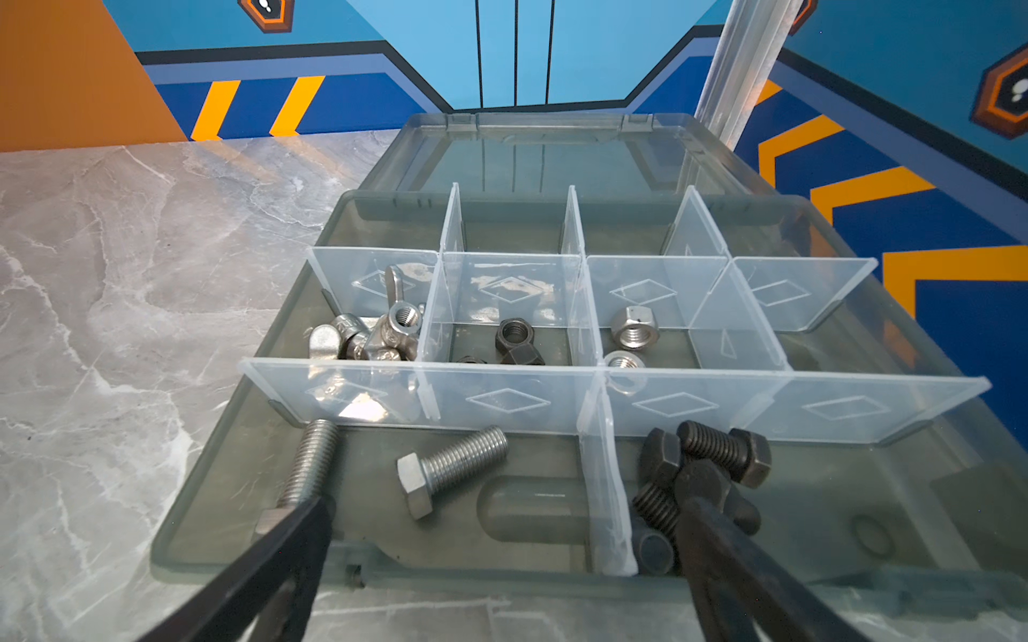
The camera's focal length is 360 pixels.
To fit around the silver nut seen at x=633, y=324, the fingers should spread 2.4 cm.
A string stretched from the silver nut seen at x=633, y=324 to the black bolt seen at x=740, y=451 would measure 7.2 cm.
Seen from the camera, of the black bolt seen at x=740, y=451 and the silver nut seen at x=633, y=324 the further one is the silver nut.
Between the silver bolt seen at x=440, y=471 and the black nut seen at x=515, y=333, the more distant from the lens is the black nut.
